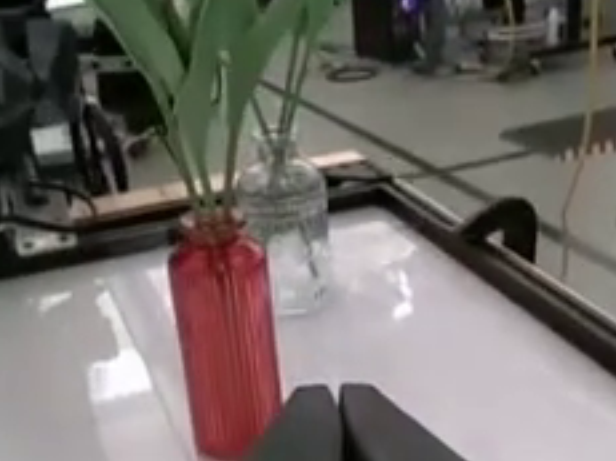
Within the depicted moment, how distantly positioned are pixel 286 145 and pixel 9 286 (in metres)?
0.281

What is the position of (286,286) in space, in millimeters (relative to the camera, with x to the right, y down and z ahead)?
(-16, 41, 624)

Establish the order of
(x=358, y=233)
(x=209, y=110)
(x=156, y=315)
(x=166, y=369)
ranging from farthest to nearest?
1. (x=358, y=233)
2. (x=156, y=315)
3. (x=166, y=369)
4. (x=209, y=110)

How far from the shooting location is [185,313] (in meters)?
0.438

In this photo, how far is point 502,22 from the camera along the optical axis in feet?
16.773

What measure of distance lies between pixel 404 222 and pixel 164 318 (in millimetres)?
252

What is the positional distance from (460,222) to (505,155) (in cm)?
305.3

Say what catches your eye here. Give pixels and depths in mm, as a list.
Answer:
- red vase (222, 339): 438 mm

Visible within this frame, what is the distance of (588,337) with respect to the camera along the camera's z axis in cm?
54.4

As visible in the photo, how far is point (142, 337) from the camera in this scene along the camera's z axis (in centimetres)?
61.2

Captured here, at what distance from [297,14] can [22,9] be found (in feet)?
0.773

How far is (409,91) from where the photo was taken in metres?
4.854

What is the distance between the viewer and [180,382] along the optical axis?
0.549 metres

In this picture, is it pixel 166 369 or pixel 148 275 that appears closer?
pixel 166 369

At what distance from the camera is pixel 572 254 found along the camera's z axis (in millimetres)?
2747

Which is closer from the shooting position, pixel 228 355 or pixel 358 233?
pixel 228 355

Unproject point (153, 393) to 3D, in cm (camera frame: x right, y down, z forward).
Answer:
(-9.9, 10.4, 54.0)

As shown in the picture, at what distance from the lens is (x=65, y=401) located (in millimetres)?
538
